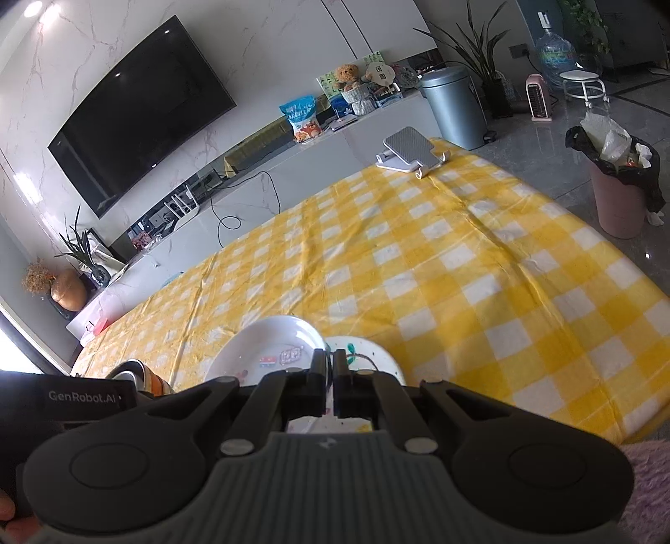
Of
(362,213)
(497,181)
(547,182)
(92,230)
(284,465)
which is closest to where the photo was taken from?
(284,465)

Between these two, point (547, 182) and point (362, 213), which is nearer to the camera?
point (362, 213)

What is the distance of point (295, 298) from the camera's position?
36.7cm

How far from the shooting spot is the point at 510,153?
3.560ft

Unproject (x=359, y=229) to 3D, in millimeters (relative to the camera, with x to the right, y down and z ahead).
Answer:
(39, -68, 409)

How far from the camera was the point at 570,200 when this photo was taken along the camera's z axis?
0.743 metres

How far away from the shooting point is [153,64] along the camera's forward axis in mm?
1157

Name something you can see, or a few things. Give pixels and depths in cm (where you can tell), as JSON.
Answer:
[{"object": "black bag", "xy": [652, 184]}, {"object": "bowl", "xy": [267, 347], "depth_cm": 17.7}]

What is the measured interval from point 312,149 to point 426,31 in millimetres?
983

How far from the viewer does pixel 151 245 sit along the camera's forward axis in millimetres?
1718

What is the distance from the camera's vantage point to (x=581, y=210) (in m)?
0.691

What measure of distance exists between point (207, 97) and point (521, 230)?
161.5 cm

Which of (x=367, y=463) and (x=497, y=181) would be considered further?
(x=497, y=181)

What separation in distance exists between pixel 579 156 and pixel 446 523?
4.436ft

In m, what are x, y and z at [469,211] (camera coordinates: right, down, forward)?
(0.156, -0.079, 0.322)

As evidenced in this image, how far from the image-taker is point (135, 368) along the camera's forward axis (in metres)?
0.246

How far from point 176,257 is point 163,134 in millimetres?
716

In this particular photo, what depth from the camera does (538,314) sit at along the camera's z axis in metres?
0.196
